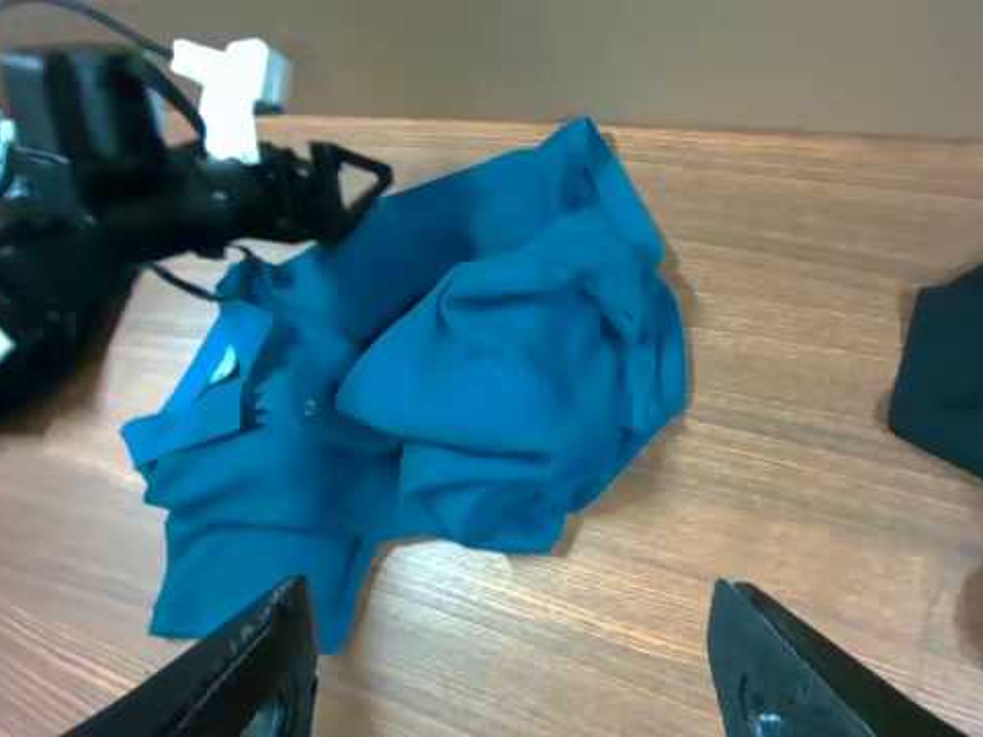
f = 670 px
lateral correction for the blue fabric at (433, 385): left
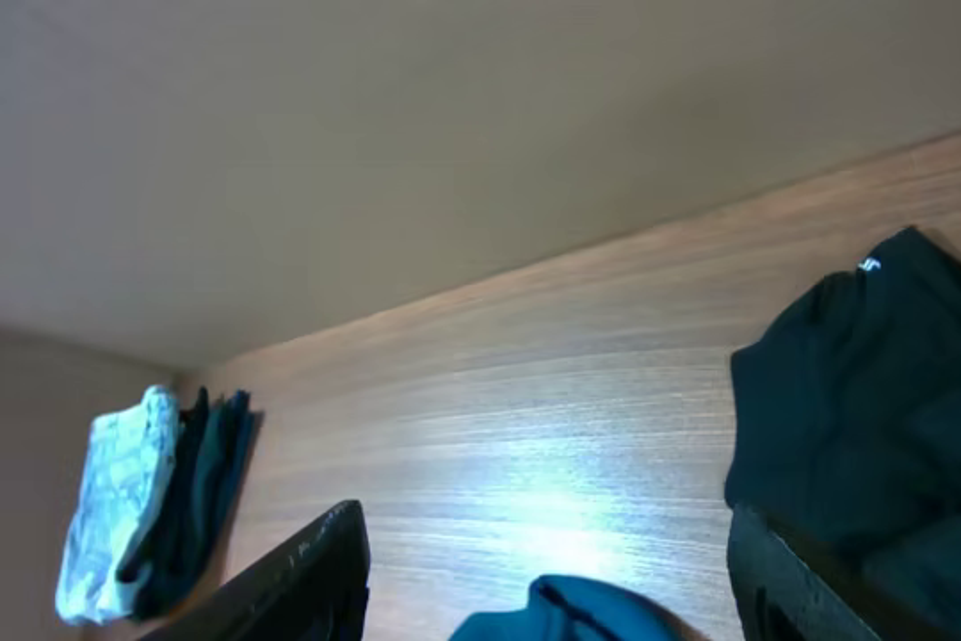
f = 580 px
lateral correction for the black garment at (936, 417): right
